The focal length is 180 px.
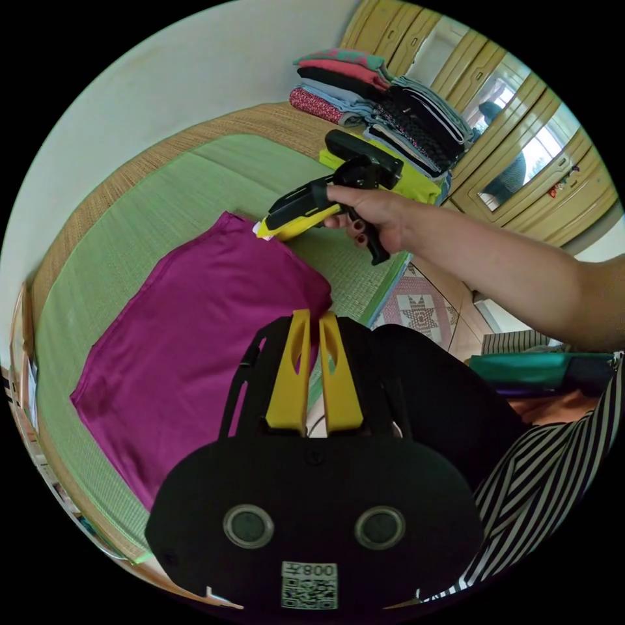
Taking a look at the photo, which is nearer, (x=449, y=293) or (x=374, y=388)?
(x=374, y=388)

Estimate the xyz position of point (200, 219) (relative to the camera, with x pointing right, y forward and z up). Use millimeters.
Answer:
(-299, 379, 259)

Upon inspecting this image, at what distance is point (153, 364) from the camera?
0.261 m

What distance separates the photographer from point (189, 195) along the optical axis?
38.9cm

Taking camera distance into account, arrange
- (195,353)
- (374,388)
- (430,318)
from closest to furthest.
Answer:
(374,388)
(195,353)
(430,318)

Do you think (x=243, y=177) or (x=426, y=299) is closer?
(x=243, y=177)

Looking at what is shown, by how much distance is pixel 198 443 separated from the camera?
246 millimetres

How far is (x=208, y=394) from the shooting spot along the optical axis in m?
0.271

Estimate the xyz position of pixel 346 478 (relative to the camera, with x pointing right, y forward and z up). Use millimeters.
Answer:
(9, 41, -47)

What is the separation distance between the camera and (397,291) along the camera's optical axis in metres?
1.229

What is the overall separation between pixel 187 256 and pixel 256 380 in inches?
15.10

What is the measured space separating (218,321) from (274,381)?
0.276m

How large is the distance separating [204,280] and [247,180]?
36.3cm

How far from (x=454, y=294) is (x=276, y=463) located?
185.5cm

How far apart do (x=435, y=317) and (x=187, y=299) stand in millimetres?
1569

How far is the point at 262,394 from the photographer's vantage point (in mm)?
71

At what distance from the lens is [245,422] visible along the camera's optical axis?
0.060 m

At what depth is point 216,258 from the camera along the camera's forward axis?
1.053ft

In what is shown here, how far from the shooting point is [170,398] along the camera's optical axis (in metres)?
0.254

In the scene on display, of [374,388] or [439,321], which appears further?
[439,321]

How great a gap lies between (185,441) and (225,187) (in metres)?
0.644

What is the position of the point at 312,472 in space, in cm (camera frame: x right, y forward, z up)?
(-0.1, 4.2, -4.5)

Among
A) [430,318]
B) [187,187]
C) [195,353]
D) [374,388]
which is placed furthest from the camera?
[430,318]
